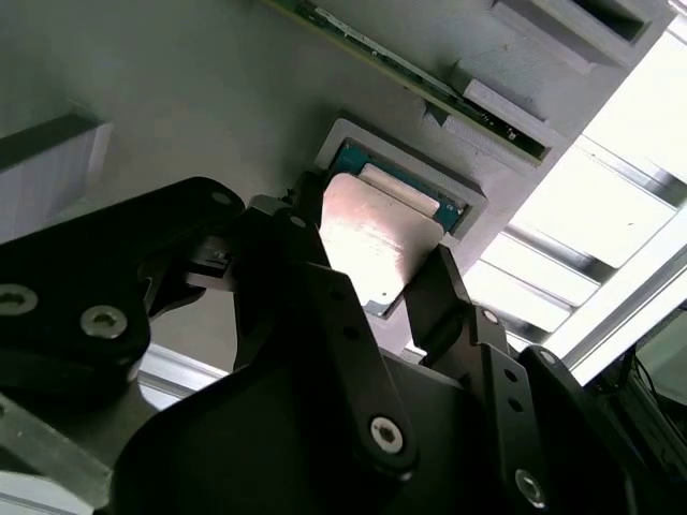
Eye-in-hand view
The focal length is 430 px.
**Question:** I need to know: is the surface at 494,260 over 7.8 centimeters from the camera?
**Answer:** Yes.

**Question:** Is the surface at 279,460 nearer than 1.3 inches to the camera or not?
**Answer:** No.

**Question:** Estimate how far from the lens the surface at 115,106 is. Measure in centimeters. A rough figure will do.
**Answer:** Approximately 14 centimeters.

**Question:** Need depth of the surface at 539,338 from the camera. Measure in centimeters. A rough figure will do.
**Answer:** Depth: 20 centimeters.

